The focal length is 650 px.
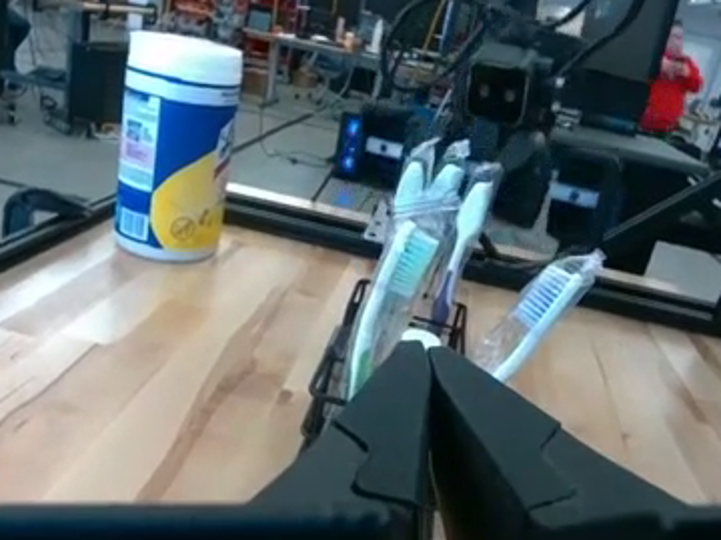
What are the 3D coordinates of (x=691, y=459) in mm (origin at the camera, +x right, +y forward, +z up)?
(281, 547, -161)

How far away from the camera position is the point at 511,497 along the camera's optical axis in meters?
0.064

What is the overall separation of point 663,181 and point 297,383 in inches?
39.47

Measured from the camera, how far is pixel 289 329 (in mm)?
617

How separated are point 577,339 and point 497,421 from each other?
2.306ft

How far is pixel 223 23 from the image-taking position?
4916 mm

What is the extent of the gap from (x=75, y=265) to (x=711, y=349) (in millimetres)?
736

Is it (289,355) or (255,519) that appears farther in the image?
(289,355)

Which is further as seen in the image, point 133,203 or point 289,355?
point 133,203

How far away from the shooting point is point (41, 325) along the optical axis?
53.6 centimetres

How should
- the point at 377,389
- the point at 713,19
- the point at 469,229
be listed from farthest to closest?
the point at 713,19
the point at 469,229
the point at 377,389

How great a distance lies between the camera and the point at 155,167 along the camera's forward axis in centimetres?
65.2

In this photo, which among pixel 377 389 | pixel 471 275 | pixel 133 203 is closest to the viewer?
pixel 377 389

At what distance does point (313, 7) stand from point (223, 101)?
4.656 meters

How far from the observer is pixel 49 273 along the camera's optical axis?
62.2cm

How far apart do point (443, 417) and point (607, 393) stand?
591mm

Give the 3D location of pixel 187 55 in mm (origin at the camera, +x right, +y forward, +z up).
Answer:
(-165, 618, 206)

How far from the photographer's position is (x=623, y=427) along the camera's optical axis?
1.886ft

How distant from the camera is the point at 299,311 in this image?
2.160 ft

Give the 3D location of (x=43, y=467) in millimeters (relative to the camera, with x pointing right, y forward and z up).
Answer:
(-191, 392, -119)

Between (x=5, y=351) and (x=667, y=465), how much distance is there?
1.742 feet

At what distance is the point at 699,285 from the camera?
921mm

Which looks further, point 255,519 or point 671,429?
point 671,429
